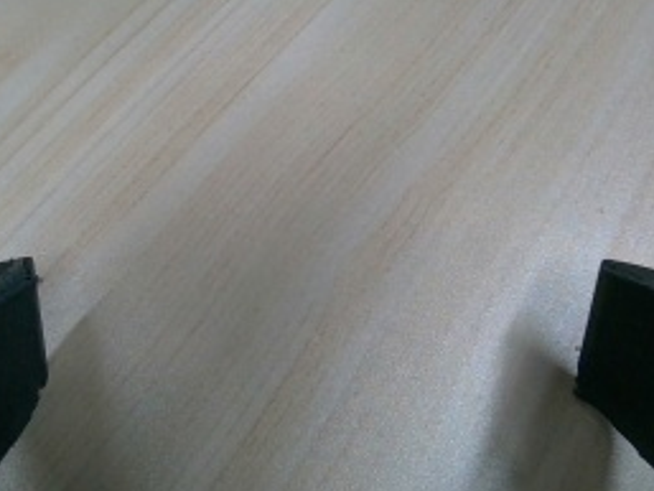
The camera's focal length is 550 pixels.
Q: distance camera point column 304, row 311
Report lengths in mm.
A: Approximately 107 mm
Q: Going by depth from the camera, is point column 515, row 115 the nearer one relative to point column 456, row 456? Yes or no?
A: No
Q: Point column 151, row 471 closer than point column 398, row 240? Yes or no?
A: Yes
